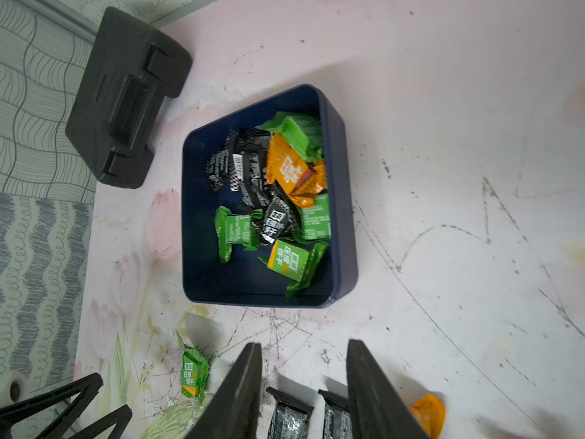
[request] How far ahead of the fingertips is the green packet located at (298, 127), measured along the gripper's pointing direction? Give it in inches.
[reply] 6.7 in
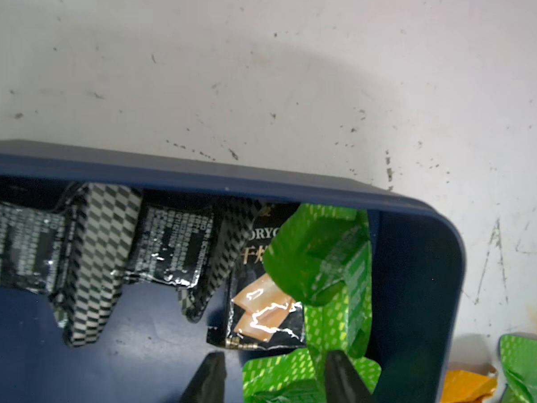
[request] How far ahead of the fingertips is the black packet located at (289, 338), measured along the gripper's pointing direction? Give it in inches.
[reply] 1.4 in
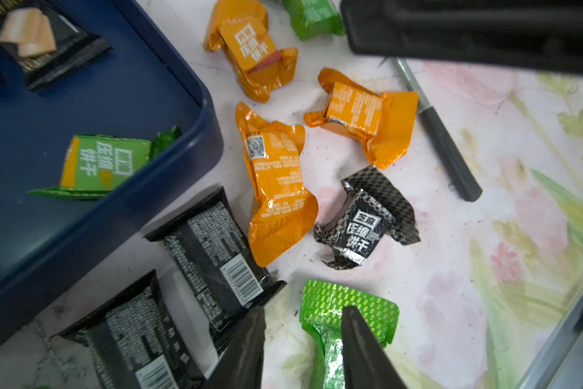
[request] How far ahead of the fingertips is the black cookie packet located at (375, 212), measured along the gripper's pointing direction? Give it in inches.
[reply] 3.3 in
